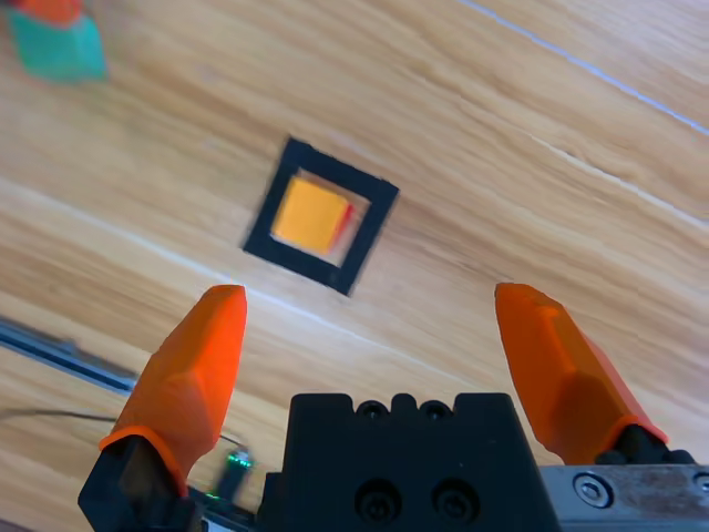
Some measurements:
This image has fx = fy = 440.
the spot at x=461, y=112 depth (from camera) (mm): 350
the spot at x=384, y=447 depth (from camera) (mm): 72
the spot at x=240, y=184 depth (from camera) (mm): 351
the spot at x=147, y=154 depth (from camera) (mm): 343
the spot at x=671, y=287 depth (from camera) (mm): 388
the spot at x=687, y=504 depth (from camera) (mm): 71
